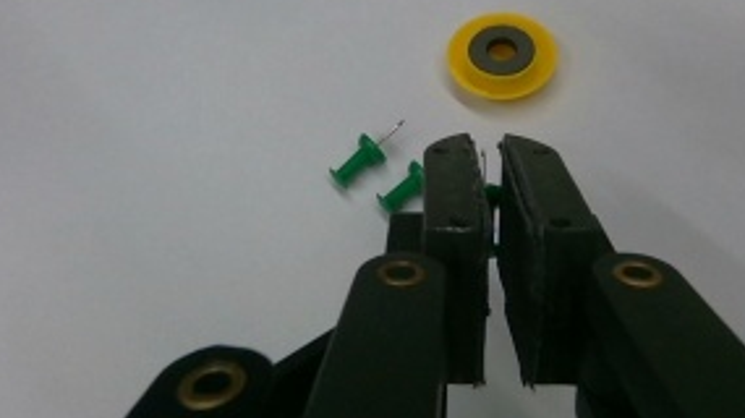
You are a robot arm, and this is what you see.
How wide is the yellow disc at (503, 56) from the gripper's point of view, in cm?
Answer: 2.8 cm.
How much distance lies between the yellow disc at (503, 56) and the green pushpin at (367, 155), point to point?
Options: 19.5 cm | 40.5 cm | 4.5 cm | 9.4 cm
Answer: 4.5 cm
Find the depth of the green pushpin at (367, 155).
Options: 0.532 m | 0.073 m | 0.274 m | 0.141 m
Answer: 0.141 m
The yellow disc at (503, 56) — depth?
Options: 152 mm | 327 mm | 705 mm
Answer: 152 mm
